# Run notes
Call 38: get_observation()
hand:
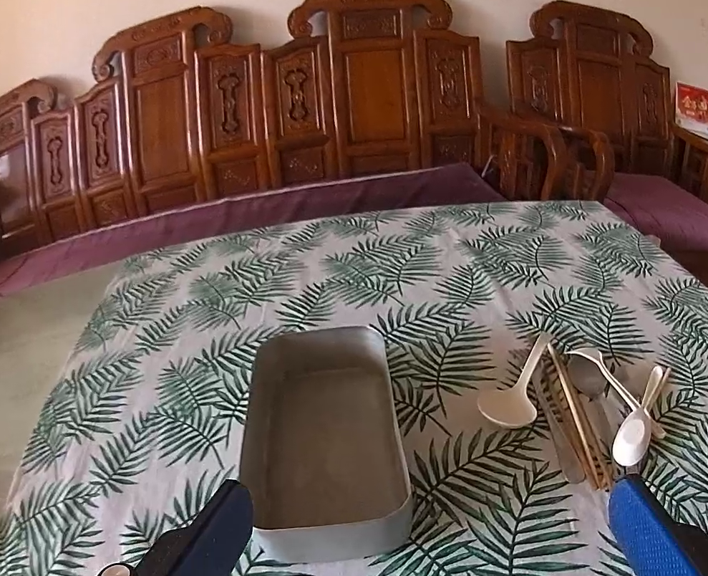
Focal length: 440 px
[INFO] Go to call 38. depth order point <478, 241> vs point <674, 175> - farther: point <674, 175>
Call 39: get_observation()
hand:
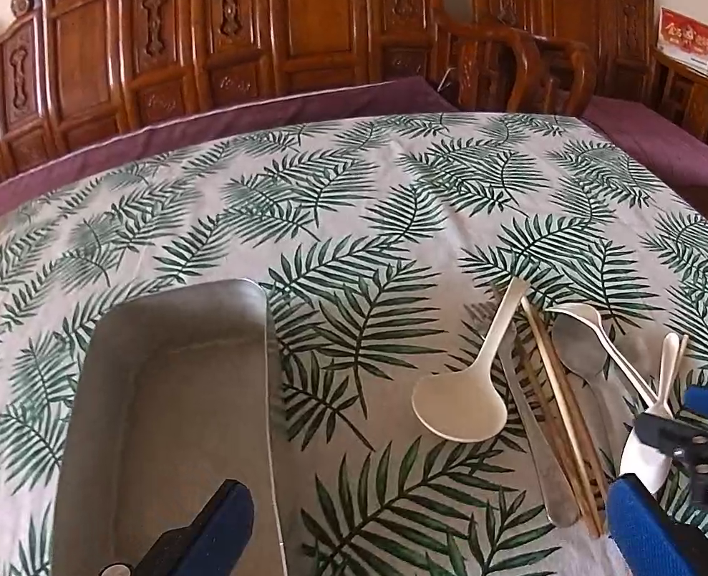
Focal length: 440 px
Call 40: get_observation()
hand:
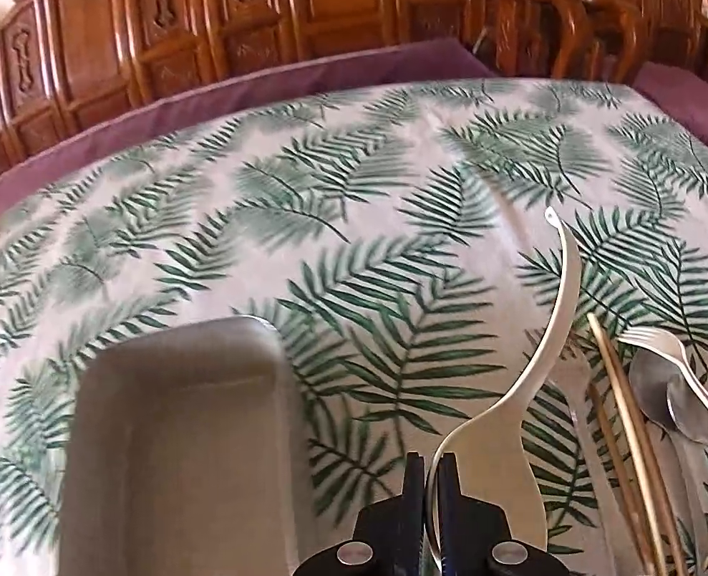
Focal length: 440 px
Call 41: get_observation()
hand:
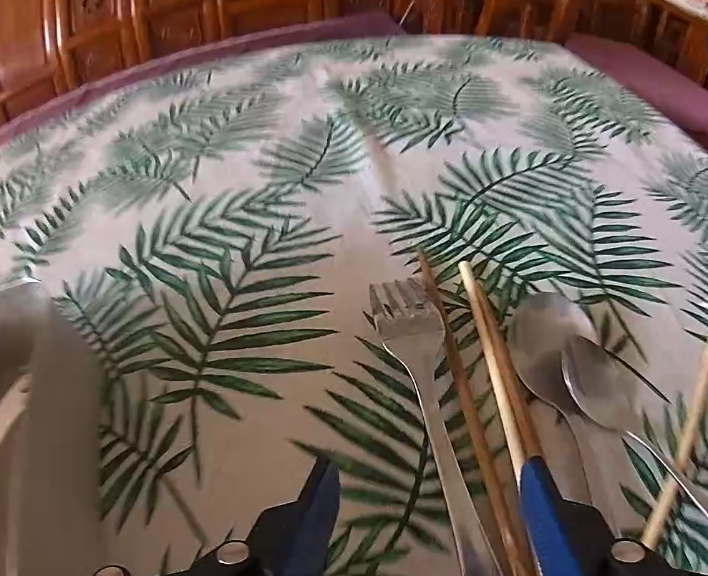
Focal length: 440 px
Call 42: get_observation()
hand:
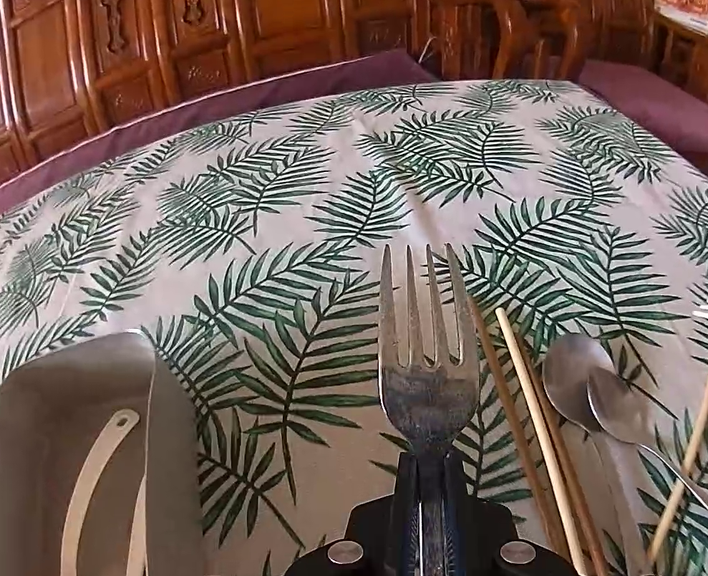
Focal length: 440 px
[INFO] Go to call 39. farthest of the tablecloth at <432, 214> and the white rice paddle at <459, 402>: the tablecloth
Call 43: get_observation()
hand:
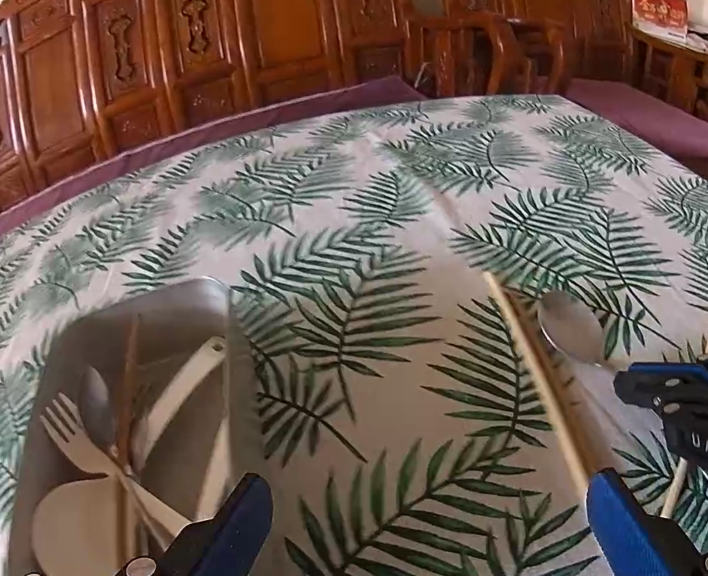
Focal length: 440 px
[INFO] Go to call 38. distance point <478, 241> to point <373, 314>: 25.3 cm
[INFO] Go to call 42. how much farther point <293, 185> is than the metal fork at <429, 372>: 27.2 cm
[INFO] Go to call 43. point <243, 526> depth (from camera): 9.6 cm
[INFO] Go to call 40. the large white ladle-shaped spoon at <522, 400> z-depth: 13.4 cm
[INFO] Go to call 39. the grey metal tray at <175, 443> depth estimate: 24.7 cm
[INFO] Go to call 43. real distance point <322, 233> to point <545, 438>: 23.7 cm
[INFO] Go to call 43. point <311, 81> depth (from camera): 115.2 cm
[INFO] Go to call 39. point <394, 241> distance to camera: 38.8 cm
